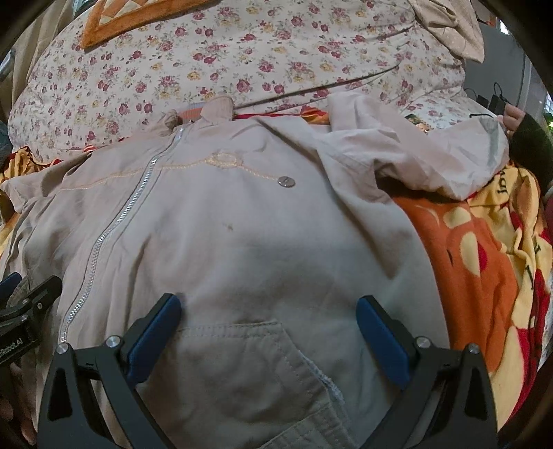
Question: Farther one, the surface at [436, 273] or the surface at [377, 163]?
A) the surface at [377, 163] B) the surface at [436, 273]
Answer: A

Question: Please give distance of the surface at [382, 283] from the surface at [373, 163].
A) 44 mm B) 80 mm
Answer: B

Question: What's the distance to the surface at [373, 163] from the camera position?
A) 204 mm B) 127 mm
Answer: B

Question: Work out how far the surface at [123, 318] is from the camera's viewpoint.
A) 90 mm B) 42 mm C) 62 mm D) 29 mm
Answer: A

Question: I want to know how far the surface at [382, 283] is from the camera.
A) 227 mm B) 109 mm C) 158 mm
Answer: B

